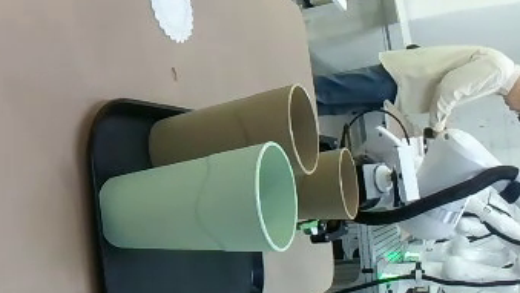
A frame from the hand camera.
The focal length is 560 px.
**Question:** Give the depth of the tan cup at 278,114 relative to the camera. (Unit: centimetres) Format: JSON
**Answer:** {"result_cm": 48.6}

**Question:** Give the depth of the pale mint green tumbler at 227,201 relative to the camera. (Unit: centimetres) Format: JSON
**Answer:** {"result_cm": 40.9}

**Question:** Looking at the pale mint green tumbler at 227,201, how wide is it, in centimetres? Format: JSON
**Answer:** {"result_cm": 7.3}

